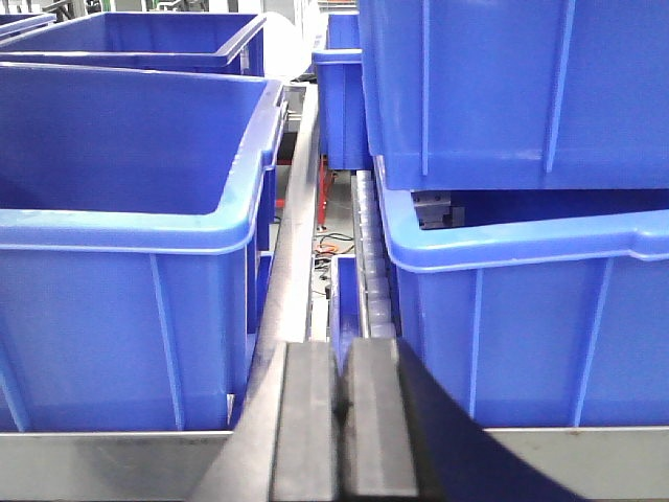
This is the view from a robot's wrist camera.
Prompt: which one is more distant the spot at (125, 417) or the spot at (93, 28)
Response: The spot at (93, 28)

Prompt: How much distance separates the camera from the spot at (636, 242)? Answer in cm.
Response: Around 27.5 cm

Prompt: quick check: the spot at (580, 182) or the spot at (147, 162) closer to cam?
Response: The spot at (580, 182)

